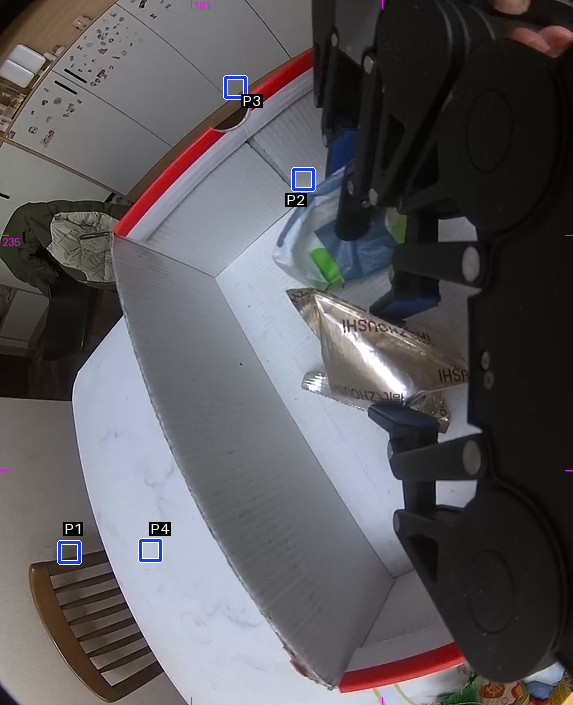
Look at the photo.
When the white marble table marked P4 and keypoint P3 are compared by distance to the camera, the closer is the white marble table marked P4.
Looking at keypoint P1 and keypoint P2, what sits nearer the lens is keypoint P2.
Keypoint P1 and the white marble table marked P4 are 81.5 centimeters apart.
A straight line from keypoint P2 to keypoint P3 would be 160.4 centimeters long.
